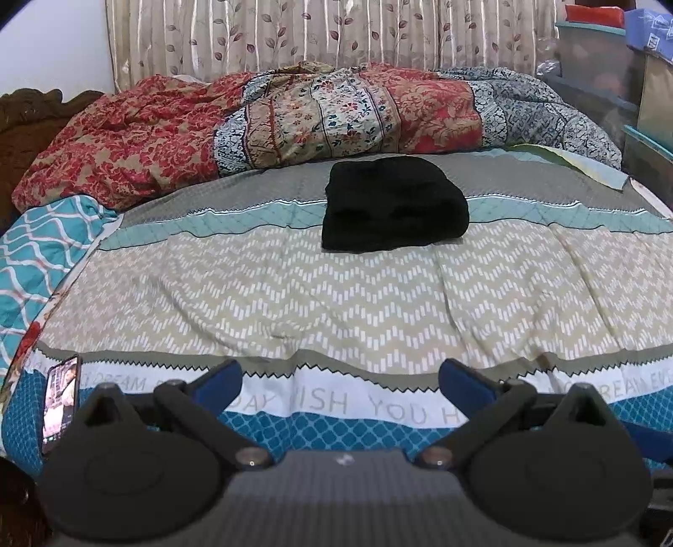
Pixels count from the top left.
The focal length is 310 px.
In camera coordinates, the point at 128,135 has a depth of 67.7 centimeters.
The estimated depth of the point at 417,337 from the camera is 31.4 centimeters.
The image puts the point at 319,317 at a depth of 32.5 centimeters.
The distance between the lens and the point at 285,167 is 67.6 centimeters.
The direct distance between the point at 533,126 and the point at 417,337 works out to 73.3 centimeters.
From the viewpoint of this photo, the point at 431,101 is 61.7 centimeters away.
Between the point at 319,317 and the point at 285,167, the distance is 47.9 centimeters.
